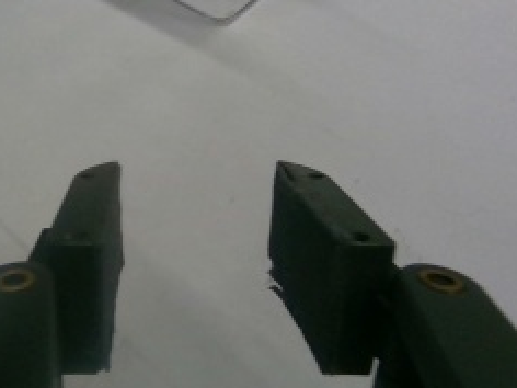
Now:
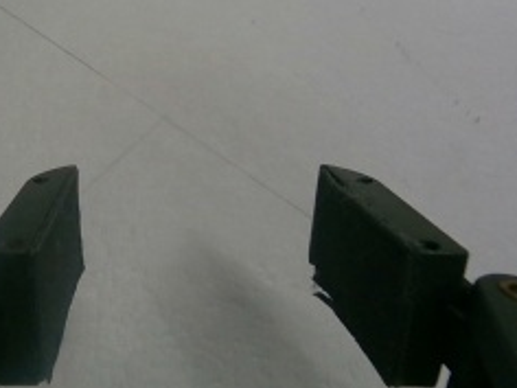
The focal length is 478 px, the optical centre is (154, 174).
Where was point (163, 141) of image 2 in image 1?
[126, 365]
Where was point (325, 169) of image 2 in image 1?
on the gripper
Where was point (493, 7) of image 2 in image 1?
[512, 170]
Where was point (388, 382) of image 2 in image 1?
on the gripper
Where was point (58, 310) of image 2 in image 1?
on the gripper
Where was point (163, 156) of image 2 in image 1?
out of view
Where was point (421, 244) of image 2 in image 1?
on the gripper
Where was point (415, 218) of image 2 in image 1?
on the gripper
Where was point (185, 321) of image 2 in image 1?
out of view
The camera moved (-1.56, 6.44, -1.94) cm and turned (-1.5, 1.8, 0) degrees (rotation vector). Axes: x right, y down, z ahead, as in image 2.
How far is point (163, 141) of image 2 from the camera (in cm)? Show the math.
In image 1: (126, 365)
Lens distortion: small
Corrected for the turn = (126, 365) rotated by (1.5, -1.8, 0) degrees = (111, 351)
Shift in y = 351 − 141 = 210 px
Pixels from centre = 351 − 174 = 177 px
Depth = (focal length × move down − pixels from centre × move ahead) / shift = (478 × 6.44 − 177 × (-1.94)) / 210 = (3078.32 − (-343.38)) / 210 = 3421.7 / 210 = 16.3 cm
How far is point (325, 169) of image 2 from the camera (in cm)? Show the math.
In image 1: it moves with the camera, so can't triangulate
Depth by eye ≈ 9.5 cm
